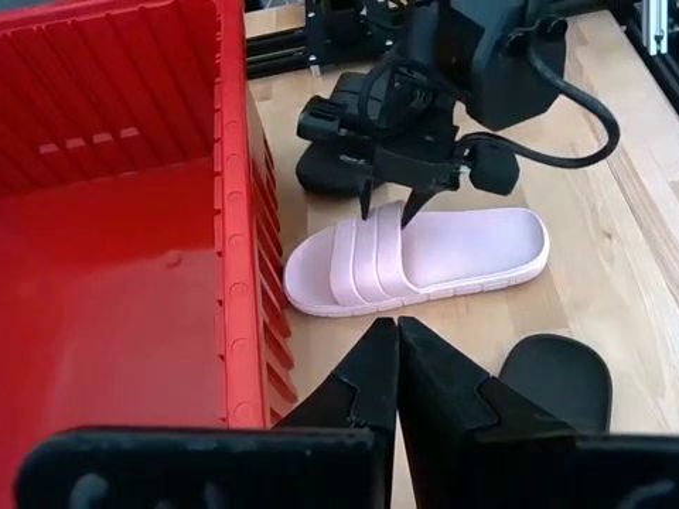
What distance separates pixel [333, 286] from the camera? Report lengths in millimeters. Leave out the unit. 413
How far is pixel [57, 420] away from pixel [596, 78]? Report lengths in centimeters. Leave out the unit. 69.7
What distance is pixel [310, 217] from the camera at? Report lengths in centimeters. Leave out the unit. 51.7
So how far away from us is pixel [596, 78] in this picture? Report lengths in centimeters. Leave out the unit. 54.7
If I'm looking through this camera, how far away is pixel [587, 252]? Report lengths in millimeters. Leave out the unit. 431
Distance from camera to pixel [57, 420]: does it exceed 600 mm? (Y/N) N
